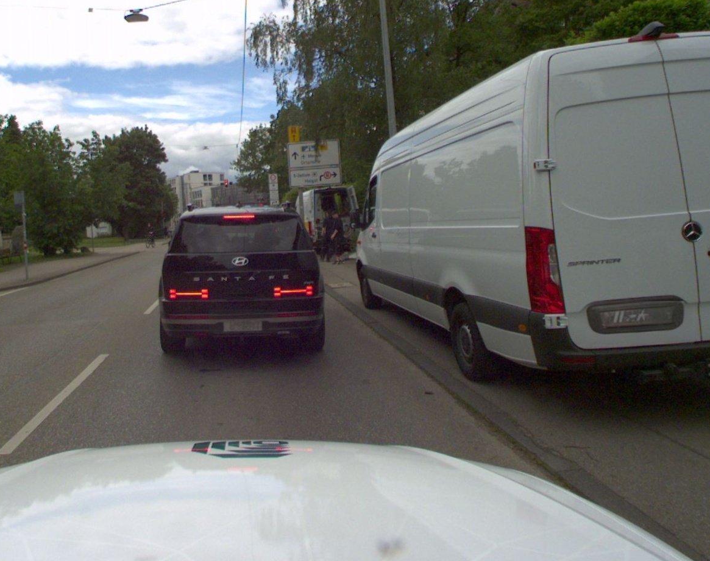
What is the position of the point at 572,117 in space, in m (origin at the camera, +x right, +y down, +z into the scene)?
(1.43, -1.12, 4.33)

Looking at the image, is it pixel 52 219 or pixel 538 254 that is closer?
pixel 538 254

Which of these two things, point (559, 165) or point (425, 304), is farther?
point (425, 304)

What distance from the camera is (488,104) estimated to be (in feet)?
16.1

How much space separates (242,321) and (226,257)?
68 cm

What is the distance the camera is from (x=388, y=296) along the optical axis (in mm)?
8577

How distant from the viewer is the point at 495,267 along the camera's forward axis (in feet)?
16.0

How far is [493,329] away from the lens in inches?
199

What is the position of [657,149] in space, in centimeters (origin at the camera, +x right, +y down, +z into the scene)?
(195, -89, 438)

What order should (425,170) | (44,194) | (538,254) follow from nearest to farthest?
(538,254), (425,170), (44,194)

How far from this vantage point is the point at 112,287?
14171mm

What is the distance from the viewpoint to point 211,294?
6.07 meters

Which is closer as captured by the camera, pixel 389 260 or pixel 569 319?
pixel 569 319

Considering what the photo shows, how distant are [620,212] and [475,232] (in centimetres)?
109

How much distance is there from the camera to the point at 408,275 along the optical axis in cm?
727

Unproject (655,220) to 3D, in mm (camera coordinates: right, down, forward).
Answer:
(1906, -419, 4361)

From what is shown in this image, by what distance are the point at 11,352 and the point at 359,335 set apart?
4.39 m

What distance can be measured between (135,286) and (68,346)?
7.11 meters

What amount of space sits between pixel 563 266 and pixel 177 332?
142 inches

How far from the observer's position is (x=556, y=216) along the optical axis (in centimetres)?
432

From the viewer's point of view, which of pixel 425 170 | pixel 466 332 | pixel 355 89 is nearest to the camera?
pixel 466 332

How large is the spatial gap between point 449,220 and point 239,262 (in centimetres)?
207

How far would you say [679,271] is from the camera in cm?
442
